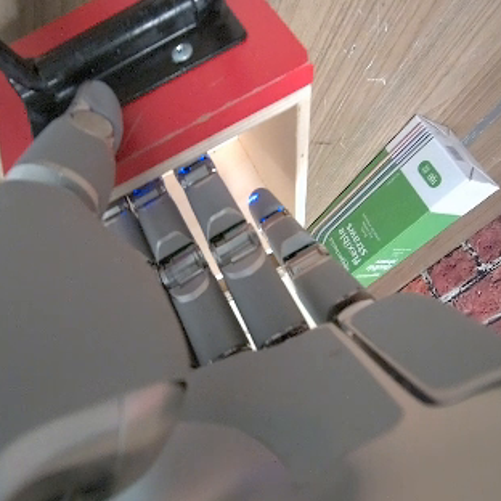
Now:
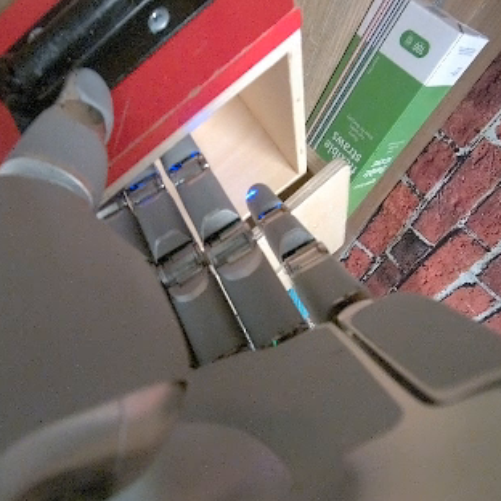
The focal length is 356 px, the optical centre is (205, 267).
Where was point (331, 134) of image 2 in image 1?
[346, 224]
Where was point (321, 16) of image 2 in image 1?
[354, 128]
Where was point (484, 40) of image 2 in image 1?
[494, 187]
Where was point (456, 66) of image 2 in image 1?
[462, 203]
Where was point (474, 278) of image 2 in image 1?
hidden
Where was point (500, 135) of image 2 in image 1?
out of view
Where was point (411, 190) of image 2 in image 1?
[429, 287]
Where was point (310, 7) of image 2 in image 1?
[342, 122]
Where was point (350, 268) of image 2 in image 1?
hidden
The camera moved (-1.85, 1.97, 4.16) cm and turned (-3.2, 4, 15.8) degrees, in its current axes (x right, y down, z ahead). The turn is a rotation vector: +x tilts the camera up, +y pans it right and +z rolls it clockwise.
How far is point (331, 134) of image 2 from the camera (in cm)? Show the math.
Same point in image 1: (346, 224)
Lens distortion: small, but non-square pixels can throw off triangulation
Estimated depth ~ 35.3 cm
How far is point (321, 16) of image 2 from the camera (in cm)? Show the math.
Same point in image 1: (354, 128)
Lens distortion: small, but non-square pixels can throw off triangulation
Estimated depth ~ 27.3 cm
